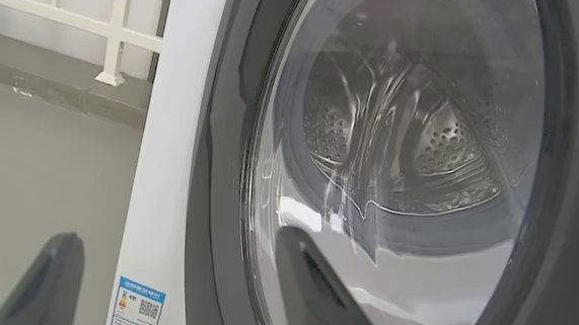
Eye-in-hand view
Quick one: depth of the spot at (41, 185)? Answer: 81.6cm
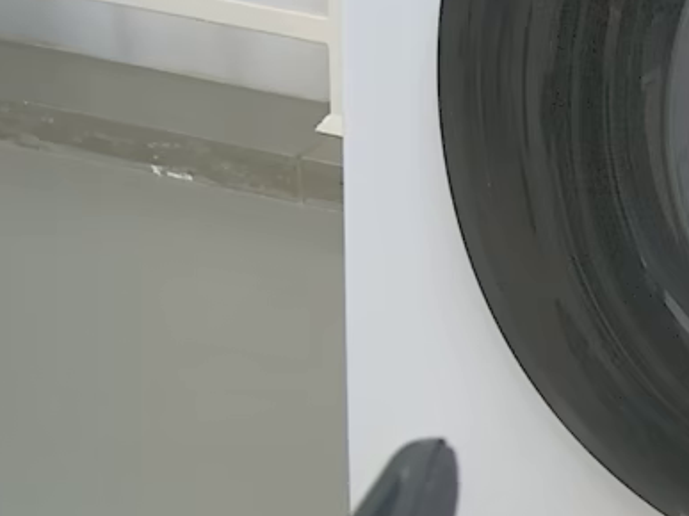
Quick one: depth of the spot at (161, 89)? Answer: 126.8cm
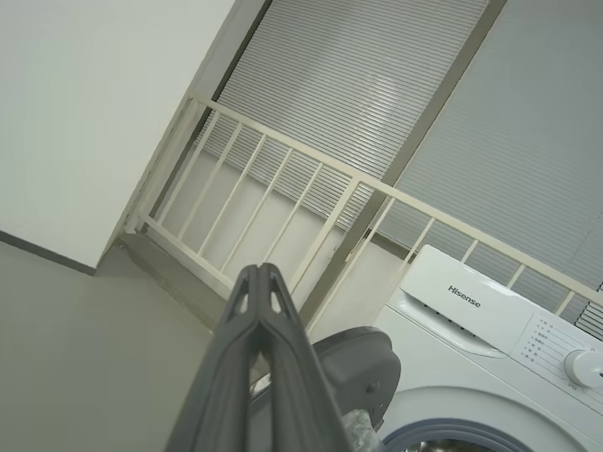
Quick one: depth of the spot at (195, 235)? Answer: 145.1cm
